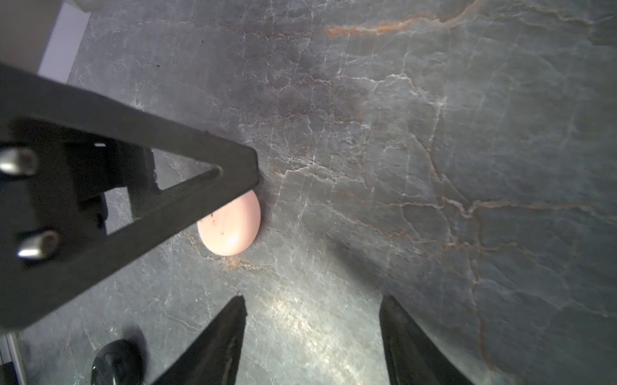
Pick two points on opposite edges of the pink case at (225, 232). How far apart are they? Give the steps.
Physical size ≈ 4.4 cm
Opposite edges: (204, 245), (260, 212)
Size in the image = √((260 - 204)² + (245 - 212)²) = 65 px
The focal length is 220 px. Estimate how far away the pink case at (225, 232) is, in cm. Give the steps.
Distance = focal length · physical size / size in the image = 220 · 4.4 / 65 = 14.9 cm
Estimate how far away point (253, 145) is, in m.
0.164
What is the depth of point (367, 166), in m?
0.126
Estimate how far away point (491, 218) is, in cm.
10.0
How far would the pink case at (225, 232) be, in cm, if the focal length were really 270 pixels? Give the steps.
Distance = focal length · physical size / size in the image = 270 · 4.4 / 65 = 18.3 cm
